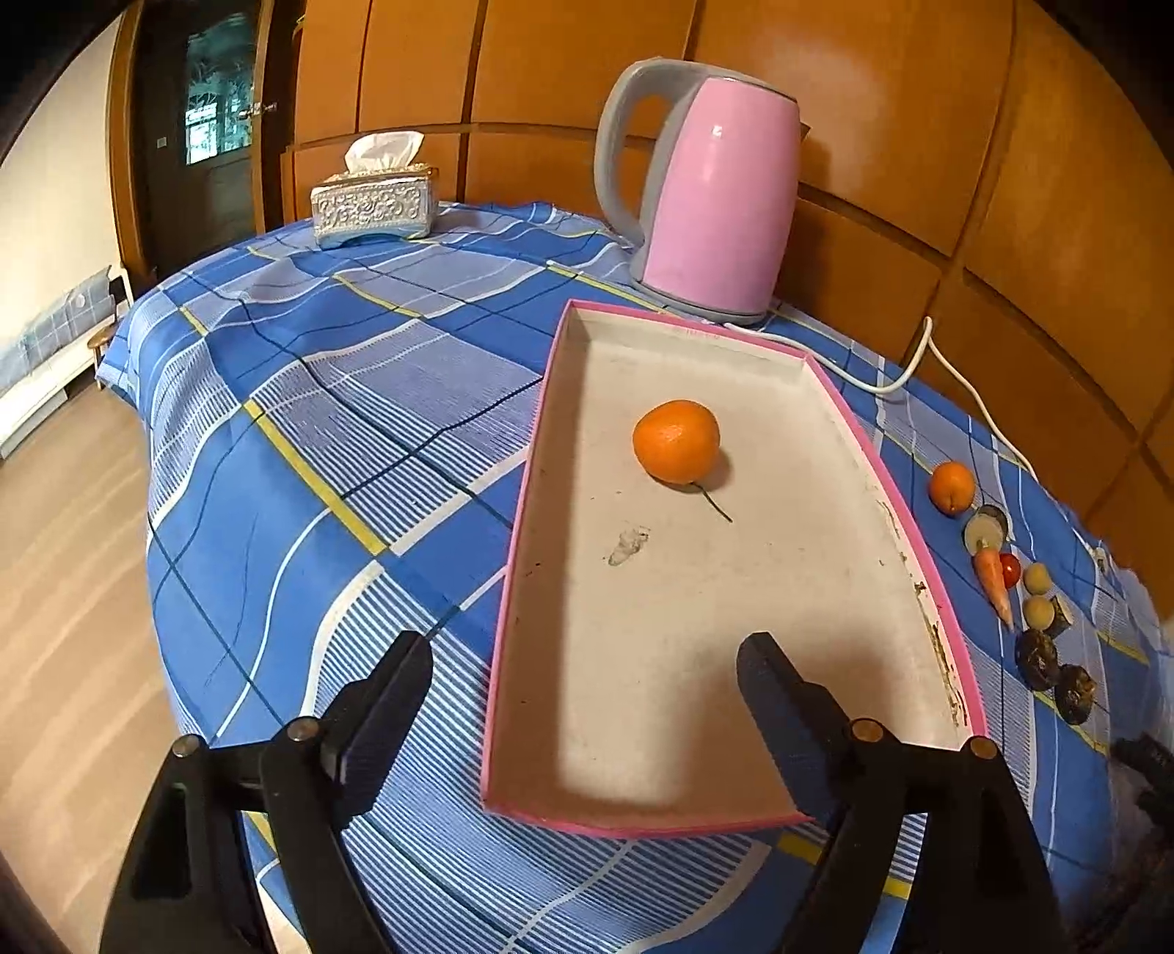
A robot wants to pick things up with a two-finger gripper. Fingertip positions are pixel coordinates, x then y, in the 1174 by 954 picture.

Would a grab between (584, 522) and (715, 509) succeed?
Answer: No

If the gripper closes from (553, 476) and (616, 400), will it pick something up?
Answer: No

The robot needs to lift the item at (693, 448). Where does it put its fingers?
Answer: [[594, 454], [734, 466]]

